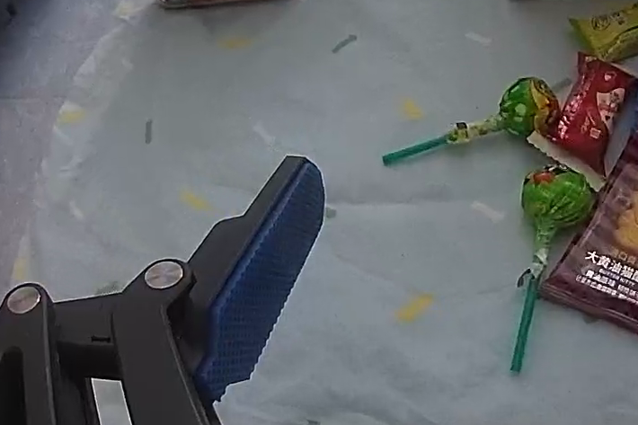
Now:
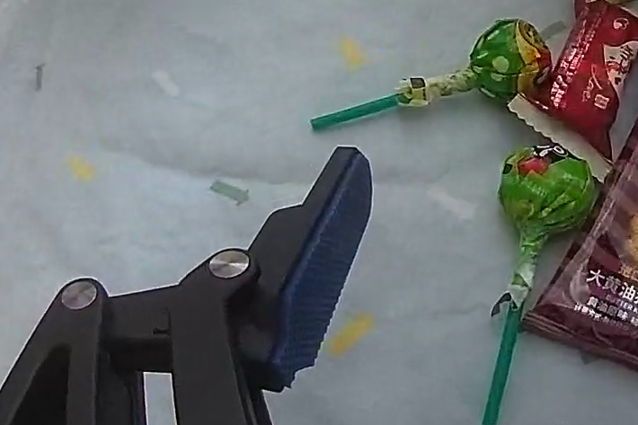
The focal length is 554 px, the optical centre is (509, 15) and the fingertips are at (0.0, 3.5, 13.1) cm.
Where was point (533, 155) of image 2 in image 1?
[544, 170]
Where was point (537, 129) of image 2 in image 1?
[549, 155]
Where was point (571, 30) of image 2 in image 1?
[575, 83]
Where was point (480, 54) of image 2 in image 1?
[506, 103]
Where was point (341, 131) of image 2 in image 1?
[404, 163]
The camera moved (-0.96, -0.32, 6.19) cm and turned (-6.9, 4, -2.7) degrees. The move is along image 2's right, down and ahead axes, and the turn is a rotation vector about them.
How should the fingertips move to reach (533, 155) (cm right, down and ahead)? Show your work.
In image 1: (544, 170)
Lens distortion: too large to triangulate
Depth: about 14.1 cm
Right of the camera = (x - centre x) * depth / focal length = (533 - 509) * 14.1 / 554 = 0.6 cm
Down from the camera = (y - centre y) * depth / focal length = (155 - 15) * 14.1 / 554 = 3.6 cm
From the fingertips = (right, down, depth) - fingertips = (0.6, 3.6, 14.1) - (0.0, 3.5, 13.1) = (0.6, 0.1, 1.0) cm
Between the fingers? maybe
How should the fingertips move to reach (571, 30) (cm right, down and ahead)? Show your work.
In image 1: (575, 83)
Lens distortion: small
With the camera's turn undone = (575, 83) rotated by (6.9, -4, 2.7) degrees = (534, 18)
Parallax in x = 534 - 571 = -37 px
Pixels from centre = 534 - 509 = 25 px
Depth = (focal length * move right - pixels from centre * move ahead) / parallax = (554 * (-0.96) - 25 * 6.19) / (-37) = (-531.84 - 154.75) / (-37) = -686.59 / (-37) = 18.6 cm
Right of the camera = (x - centre x) * depth / focal length = (571 - 509) * 18.6 / 554 = 2.1 cm
Down from the camera = (y - centre y) * depth / focal length = (30 - 15) * 18.6 / 554 = 0.5 cm
From the fingertips = (right, down, depth) - fingertips = (2.1, 0.5, 18.6) - (0.0, 3.5, 13.1) = (2.1, -3.0, 5.5) cm
Between the fingers? no
